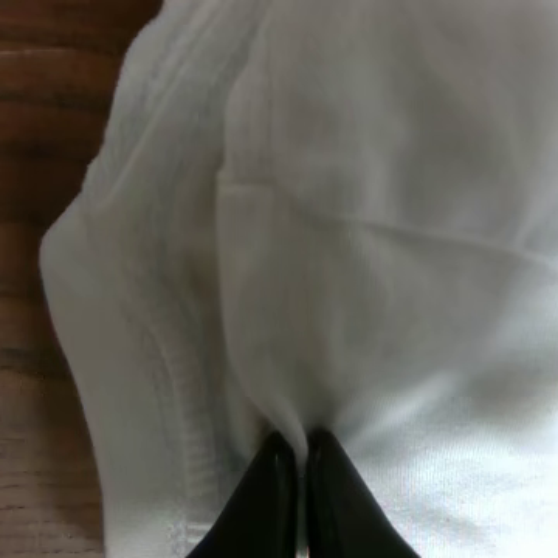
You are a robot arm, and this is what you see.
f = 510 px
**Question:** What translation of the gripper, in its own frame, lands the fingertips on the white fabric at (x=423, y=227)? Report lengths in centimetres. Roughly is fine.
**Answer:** 2 centimetres right, 4 centimetres up, 1 centimetre forward.

